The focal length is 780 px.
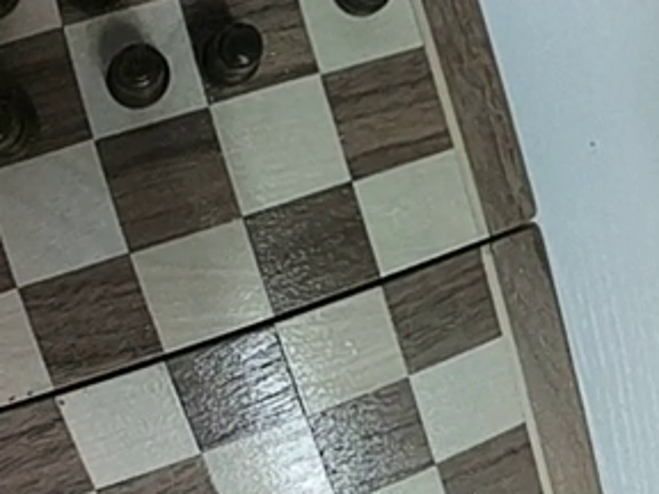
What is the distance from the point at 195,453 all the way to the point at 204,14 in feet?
0.381

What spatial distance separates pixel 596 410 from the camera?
267 millimetres

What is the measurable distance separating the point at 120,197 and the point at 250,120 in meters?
0.039

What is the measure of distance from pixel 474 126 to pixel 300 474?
0.358ft

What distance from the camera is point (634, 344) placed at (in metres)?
0.268

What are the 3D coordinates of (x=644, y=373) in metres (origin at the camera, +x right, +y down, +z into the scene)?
(0.115, 0.049, 0.271)

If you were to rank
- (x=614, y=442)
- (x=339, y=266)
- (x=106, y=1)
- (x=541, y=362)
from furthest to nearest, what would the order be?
(x=614, y=442), (x=541, y=362), (x=339, y=266), (x=106, y=1)

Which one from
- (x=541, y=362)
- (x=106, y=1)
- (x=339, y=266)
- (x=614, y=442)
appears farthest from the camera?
(x=614, y=442)

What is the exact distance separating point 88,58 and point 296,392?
0.103 meters

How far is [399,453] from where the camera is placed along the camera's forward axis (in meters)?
0.221

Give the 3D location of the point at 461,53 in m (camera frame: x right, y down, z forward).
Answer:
(0.037, -0.054, 0.211)

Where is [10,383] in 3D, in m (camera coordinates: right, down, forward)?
(-0.083, 0.037, 0.191)

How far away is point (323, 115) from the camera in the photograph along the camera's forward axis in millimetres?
203

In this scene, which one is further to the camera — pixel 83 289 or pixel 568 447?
pixel 568 447

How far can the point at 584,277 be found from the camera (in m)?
0.259

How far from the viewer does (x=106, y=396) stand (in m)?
0.197

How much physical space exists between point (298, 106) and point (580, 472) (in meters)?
0.147

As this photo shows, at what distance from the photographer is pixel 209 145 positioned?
7.75 inches

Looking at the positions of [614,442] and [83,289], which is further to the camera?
[614,442]

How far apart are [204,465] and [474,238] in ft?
0.321

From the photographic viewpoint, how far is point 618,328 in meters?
0.265

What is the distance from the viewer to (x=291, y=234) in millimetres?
205

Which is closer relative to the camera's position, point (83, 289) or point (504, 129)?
point (83, 289)
